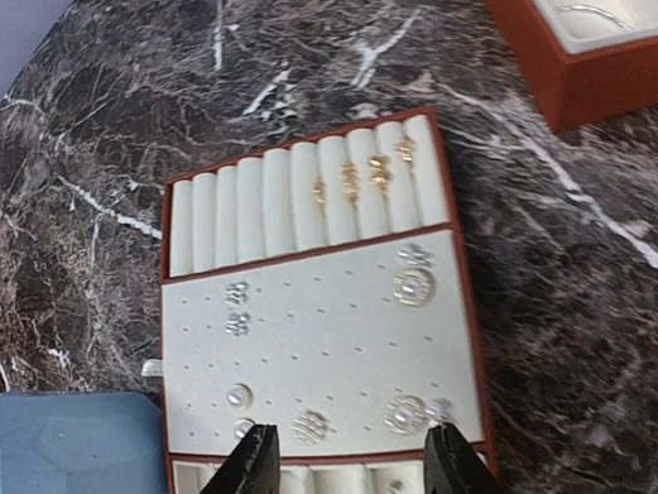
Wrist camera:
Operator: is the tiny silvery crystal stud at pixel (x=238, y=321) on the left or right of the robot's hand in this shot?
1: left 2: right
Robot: 1
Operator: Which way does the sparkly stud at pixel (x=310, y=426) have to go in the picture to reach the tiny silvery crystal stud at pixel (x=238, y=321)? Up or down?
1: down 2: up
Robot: 2
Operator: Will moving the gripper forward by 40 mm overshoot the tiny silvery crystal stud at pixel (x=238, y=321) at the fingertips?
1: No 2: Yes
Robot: 1
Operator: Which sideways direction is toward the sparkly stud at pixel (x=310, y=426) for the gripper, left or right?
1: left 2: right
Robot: 1
